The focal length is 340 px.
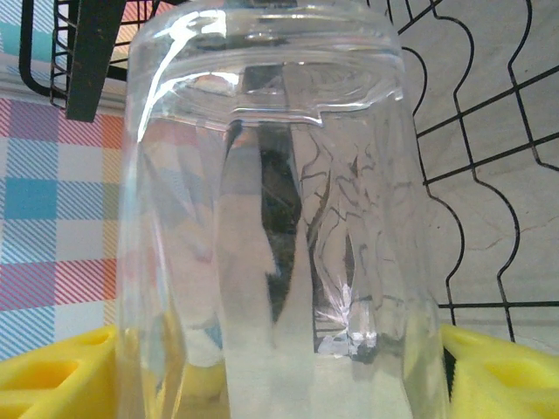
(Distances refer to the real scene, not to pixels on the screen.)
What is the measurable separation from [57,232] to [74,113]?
57.6 centimetres

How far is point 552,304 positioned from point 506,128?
0.116 metres

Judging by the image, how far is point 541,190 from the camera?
21.4 cm

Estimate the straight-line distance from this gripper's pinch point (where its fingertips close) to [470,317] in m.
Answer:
0.215

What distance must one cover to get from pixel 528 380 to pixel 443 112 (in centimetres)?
24.4

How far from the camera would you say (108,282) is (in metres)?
0.734

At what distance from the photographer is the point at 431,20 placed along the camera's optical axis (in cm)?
27.8

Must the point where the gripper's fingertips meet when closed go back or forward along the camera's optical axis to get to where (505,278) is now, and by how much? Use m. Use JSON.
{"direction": "forward", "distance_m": 0.138}

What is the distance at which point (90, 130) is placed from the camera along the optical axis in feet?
2.614

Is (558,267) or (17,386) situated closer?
(17,386)

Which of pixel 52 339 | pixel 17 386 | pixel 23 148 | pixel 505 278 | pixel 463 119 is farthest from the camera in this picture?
pixel 23 148

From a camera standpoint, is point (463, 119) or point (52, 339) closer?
point (463, 119)

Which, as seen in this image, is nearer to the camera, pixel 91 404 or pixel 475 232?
pixel 91 404

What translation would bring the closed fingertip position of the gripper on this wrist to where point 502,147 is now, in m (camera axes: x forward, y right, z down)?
(0.141, 0.154, -0.078)

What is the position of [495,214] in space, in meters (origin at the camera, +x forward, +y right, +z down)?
(0.236, 0.153, 0.002)

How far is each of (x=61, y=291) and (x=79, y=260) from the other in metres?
0.069

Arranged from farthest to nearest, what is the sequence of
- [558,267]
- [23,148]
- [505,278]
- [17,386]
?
[23,148] → [505,278] → [558,267] → [17,386]

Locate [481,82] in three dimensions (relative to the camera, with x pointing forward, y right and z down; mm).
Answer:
(245, 149, -93)

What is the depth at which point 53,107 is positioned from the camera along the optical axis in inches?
30.14

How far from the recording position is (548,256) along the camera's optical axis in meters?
0.211

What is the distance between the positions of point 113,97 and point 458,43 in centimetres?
77.7

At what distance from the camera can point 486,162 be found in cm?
24.2

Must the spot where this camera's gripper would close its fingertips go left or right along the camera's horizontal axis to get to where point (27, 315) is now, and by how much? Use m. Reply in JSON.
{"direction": "left", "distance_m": 0.471}

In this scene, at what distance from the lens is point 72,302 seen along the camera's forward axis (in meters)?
0.688

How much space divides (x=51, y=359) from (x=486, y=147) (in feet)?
0.892

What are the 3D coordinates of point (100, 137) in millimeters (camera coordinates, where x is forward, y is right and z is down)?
(805, -414, -173)

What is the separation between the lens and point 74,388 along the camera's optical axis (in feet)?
0.212
